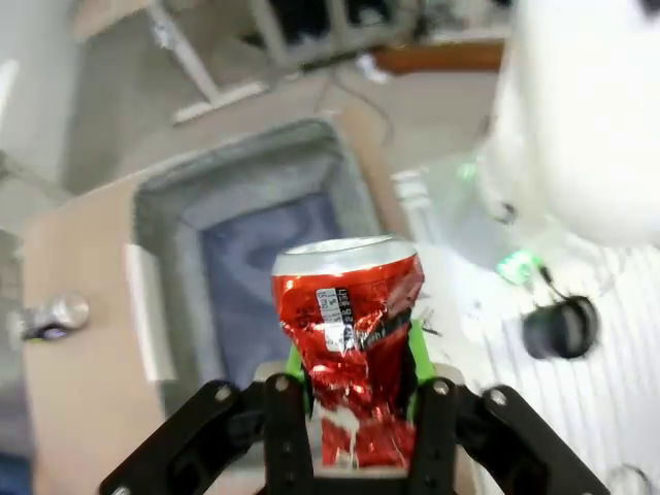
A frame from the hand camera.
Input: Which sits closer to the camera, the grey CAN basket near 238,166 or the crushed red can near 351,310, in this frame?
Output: crushed red can
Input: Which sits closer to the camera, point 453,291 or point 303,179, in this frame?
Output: point 303,179
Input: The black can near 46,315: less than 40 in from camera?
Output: Yep.
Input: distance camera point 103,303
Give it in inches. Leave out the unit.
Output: 16.9
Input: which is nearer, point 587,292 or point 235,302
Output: point 235,302
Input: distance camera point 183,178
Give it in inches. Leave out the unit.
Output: 14.0
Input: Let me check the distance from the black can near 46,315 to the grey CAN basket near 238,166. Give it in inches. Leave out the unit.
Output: 12.9
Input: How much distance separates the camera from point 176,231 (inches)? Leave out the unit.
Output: 15.8
